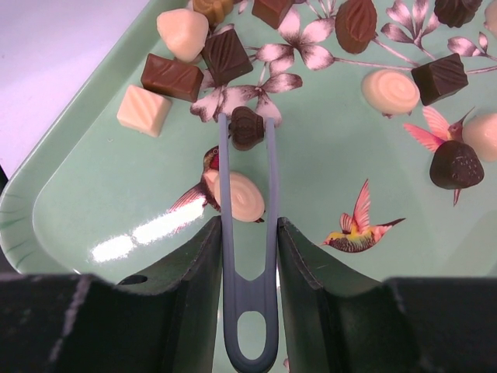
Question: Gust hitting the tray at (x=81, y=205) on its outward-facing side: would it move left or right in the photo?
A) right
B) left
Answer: A

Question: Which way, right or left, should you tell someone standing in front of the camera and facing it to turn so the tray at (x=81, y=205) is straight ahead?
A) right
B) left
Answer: A

